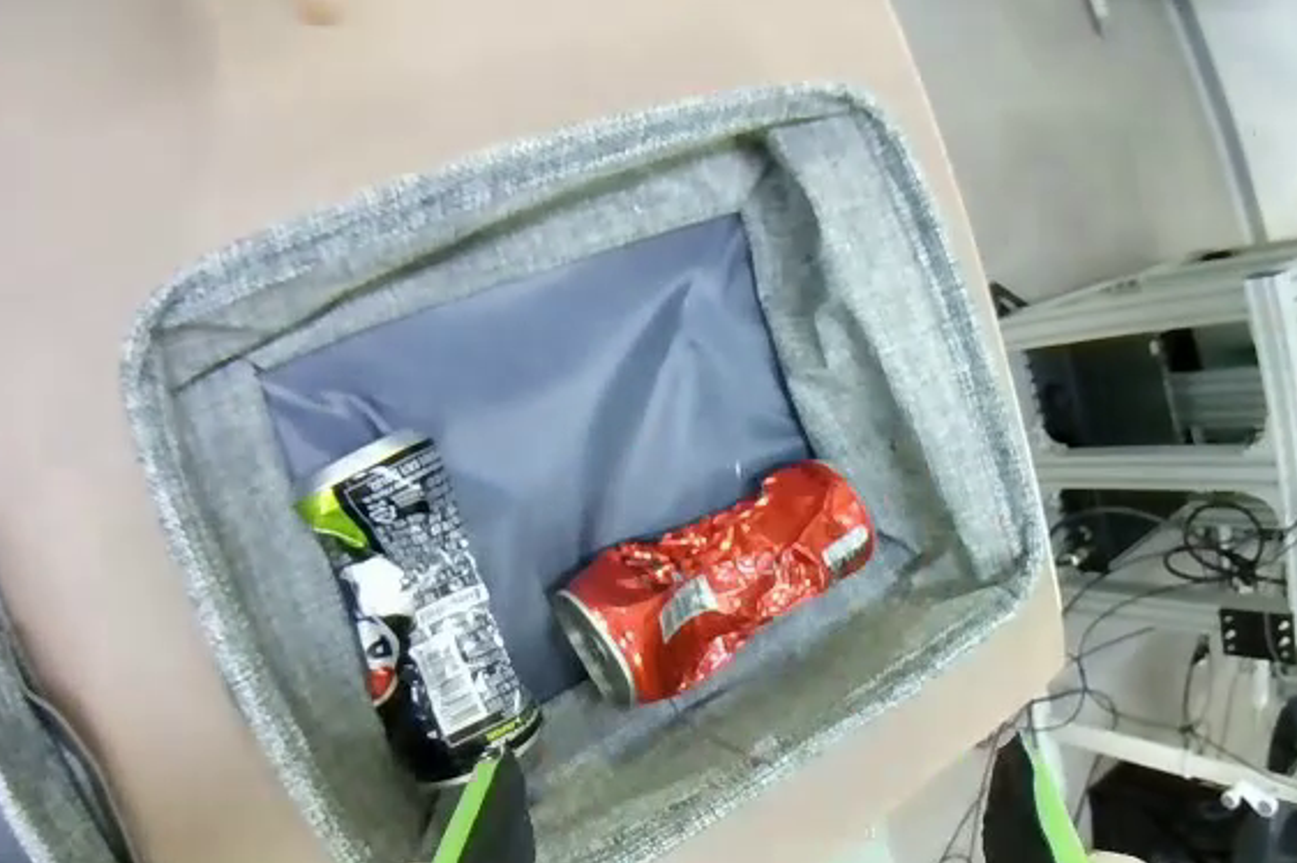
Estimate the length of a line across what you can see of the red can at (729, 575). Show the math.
Actual size ≈ 12.6 cm
Endpoints: (580, 656), (862, 503)
Size in pixels = √((862 - 580)² + (656 - 503)²) = 321 px
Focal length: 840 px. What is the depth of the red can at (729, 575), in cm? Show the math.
Distance = focal length × actual size / size in pixels = 840 × 12.6 / 321 = 33.0 cm
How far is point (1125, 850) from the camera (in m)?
2.074
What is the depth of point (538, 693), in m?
0.319
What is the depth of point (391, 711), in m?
0.259
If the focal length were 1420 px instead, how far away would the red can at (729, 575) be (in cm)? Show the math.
Distance = focal length × actual size / size in pixels = 1420 × 12.6 / 321 = 55.7 cm
